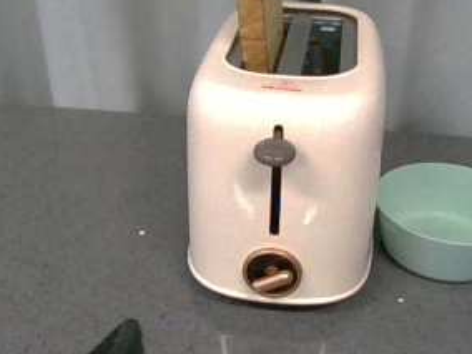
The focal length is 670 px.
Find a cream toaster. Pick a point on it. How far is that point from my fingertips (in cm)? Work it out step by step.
Where the fingertips would meet: pixel (318, 347), depth: about 10.2 cm
Cream toaster: pixel (285, 143), depth: about 36.4 cm
Ahead = object depth - fingertip depth = 36.4 - 10.2 = 26.2 cm
Right of the fingertips: about 0.5 cm
Down from the fingertips: about -5.6 cm
Straight-line distance = sqrt(ahead^2 + right^2 + down^2) = sqrt(26.2^2 + 0.5^2 + (-5.6)^2) = 26.8 cm
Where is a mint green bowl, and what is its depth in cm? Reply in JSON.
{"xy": [454, 221], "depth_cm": 56.7}
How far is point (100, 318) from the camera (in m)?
0.461
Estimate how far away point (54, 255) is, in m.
0.522
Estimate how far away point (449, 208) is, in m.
0.574
